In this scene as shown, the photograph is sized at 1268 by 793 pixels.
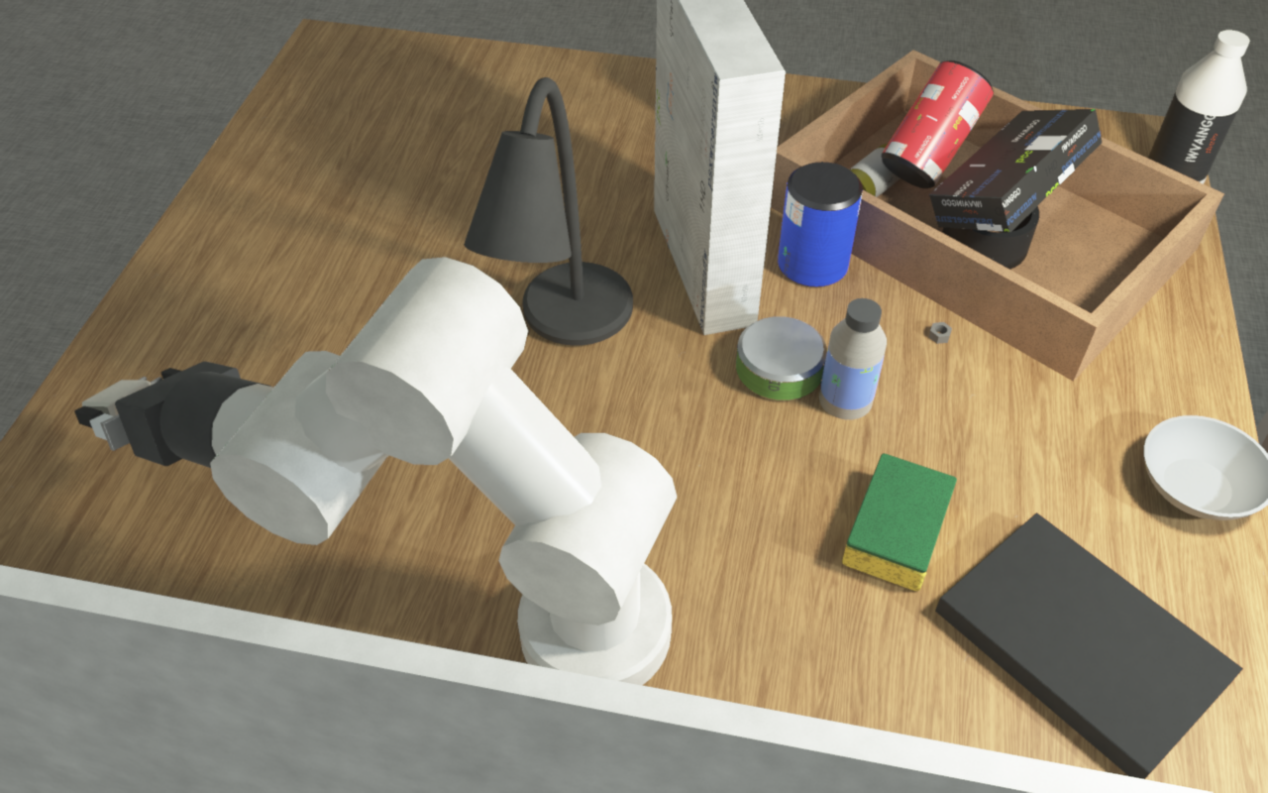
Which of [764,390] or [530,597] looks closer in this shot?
[530,597]

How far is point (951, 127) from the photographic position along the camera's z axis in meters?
1.20

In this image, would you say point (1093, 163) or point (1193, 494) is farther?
point (1093, 163)

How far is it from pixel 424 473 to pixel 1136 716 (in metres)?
0.62

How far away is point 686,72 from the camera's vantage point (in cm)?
102.6

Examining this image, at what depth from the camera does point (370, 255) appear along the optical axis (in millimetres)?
1229

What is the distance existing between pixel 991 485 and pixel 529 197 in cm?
48.5

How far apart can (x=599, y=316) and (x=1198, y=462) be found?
57.0 cm

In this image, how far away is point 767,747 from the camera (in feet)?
2.21

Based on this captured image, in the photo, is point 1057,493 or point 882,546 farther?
point 1057,493

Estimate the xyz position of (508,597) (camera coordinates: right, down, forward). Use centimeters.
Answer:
(-10.4, 16.7, 95.7)

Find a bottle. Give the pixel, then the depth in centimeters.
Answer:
(1203,109), 120.9 centimeters

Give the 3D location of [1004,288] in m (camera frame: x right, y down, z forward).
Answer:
(0.356, -0.103, 1.104)

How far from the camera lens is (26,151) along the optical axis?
8.864 ft

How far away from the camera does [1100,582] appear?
0.94 metres

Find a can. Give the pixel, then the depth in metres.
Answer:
(937, 124), 1.197 metres

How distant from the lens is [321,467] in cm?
76.0

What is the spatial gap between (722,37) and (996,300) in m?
0.38

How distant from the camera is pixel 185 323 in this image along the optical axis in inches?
45.83
